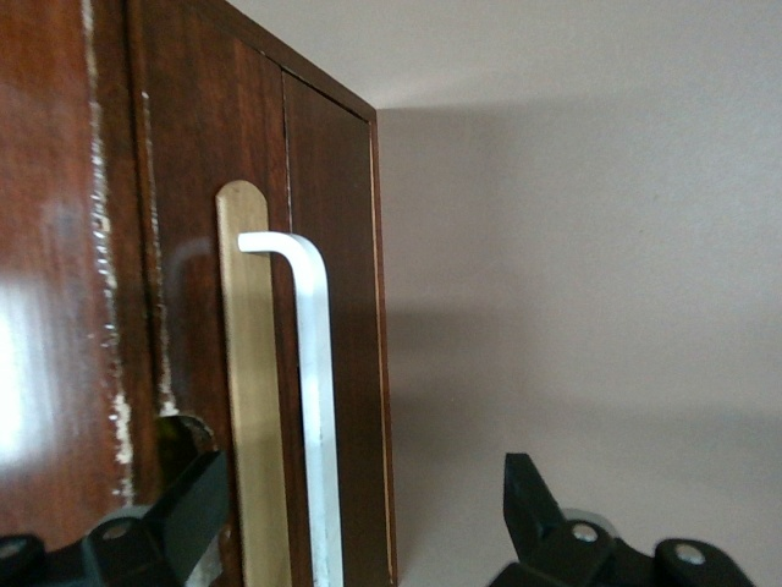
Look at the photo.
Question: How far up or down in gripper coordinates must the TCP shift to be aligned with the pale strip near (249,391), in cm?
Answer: up: 2.3 cm

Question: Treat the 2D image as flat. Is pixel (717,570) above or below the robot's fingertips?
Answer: below

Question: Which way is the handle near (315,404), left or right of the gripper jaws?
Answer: left

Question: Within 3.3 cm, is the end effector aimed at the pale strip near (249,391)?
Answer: no

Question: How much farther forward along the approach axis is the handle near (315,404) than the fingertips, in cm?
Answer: around 1.8 cm

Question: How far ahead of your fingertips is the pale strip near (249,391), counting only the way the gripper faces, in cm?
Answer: around 2.7 cm

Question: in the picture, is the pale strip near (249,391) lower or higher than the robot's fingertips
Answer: higher

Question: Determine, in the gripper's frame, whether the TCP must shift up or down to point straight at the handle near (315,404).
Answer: up

